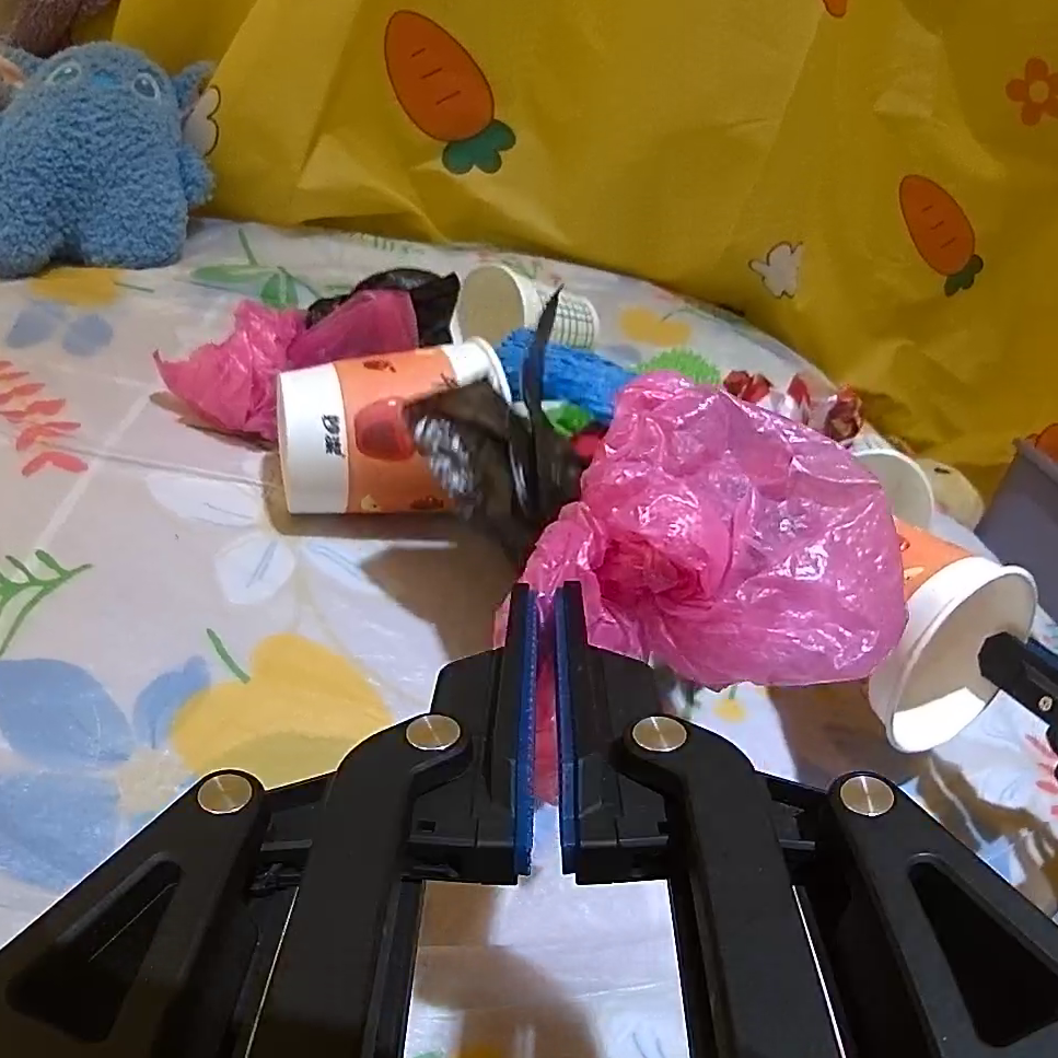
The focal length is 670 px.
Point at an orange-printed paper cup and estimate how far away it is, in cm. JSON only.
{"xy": [349, 453], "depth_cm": 23.0}
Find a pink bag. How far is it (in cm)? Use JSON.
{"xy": [696, 512], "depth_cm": 13.5}
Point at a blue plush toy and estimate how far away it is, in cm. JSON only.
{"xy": [89, 172], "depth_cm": 33.1}
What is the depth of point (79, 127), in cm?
32.1
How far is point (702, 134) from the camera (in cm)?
50.5
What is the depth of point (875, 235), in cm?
64.8
